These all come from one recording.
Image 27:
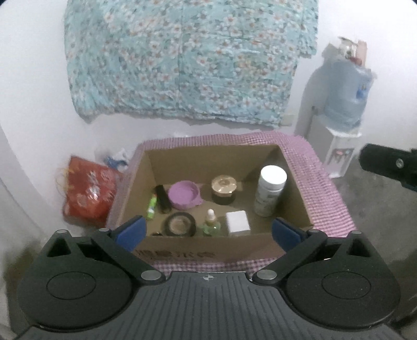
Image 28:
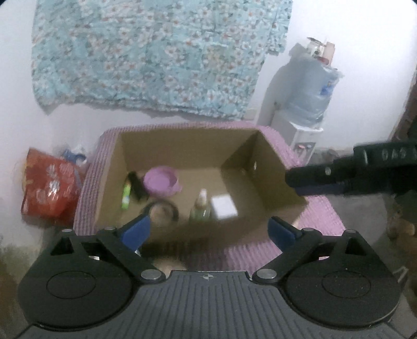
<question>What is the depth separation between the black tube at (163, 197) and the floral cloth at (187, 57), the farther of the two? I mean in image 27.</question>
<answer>0.393 metres more distance.</answer>
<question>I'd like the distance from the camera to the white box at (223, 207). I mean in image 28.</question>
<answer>The depth is 0.348 metres.</answer>
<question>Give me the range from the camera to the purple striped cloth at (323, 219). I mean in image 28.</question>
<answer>It's 0.384 metres away.</answer>
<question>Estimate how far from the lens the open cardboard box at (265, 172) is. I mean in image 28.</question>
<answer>Roughly 0.388 metres from the viewpoint.</answer>
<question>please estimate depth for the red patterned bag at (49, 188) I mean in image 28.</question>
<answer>The red patterned bag at (49, 188) sits about 0.553 metres away.</answer>
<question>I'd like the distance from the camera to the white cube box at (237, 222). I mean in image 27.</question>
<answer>0.360 metres, roughly.</answer>
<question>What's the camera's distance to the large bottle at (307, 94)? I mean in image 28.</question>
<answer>The depth is 0.905 metres.</answer>
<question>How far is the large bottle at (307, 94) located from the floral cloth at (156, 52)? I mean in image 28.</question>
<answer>About 0.797 metres apart.</answer>
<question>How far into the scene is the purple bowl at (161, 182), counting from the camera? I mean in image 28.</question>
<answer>0.391 metres, roughly.</answer>
